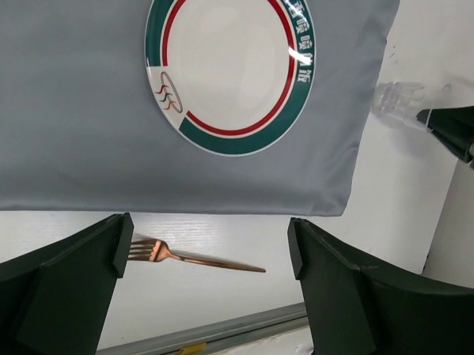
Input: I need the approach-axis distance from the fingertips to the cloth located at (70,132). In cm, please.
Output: 12.9 cm ahead.
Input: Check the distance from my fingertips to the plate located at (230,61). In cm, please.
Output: Roughly 23.3 cm.
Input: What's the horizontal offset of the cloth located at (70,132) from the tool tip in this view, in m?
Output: Should be 0.128 m to the left.
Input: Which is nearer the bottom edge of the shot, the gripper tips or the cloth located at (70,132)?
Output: The gripper tips are closer to the bottom edge than the cloth located at (70,132).
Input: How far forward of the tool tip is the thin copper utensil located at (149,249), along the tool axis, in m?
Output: Around 0.084 m forward.
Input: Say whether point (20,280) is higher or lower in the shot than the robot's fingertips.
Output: Point (20,280) is lower in the shot.
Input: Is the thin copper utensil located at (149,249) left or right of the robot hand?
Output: I'd say left.
